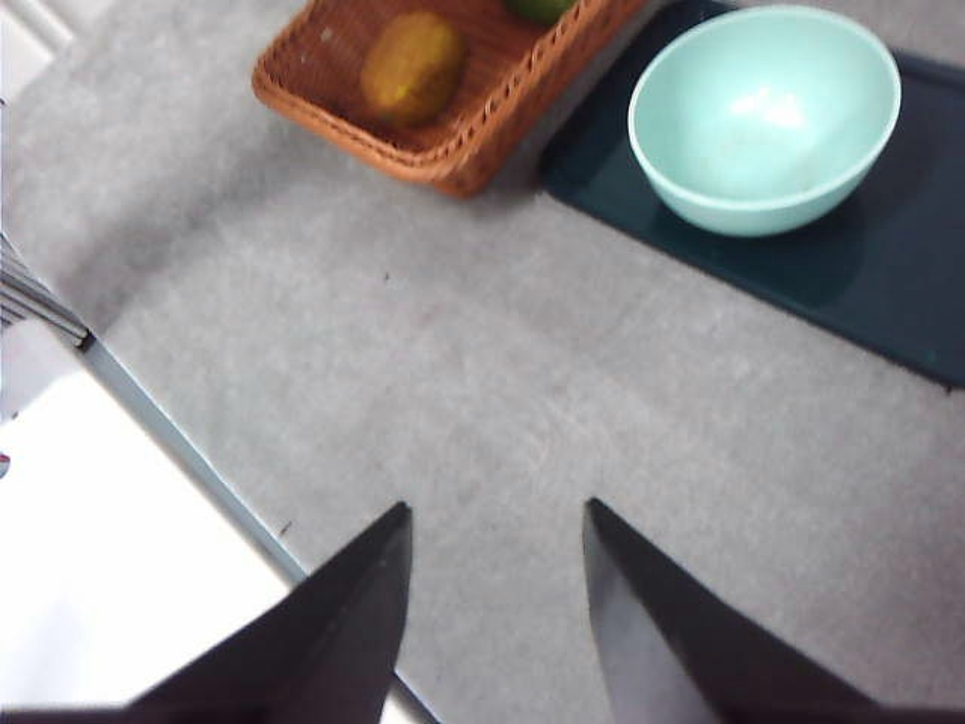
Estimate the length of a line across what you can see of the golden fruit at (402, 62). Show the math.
True size ≈ 5.5 cm
Opposite edges: (374, 45), (452, 94)
Size in pixels = sqrt((452 - 374)^2 + (94 - 45)^2) = 92 px
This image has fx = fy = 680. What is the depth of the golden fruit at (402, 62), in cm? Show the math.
Depth = focal length * true size / size in pixels = 680 * 5.5 / 92 = 40.7 cm
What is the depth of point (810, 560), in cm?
28.7
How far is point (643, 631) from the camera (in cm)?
8.6
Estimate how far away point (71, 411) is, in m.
0.451
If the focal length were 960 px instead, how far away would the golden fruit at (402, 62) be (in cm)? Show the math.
Depth = focal length * true size / size in pixels = 960 * 5.5 / 92 = 57.4 cm
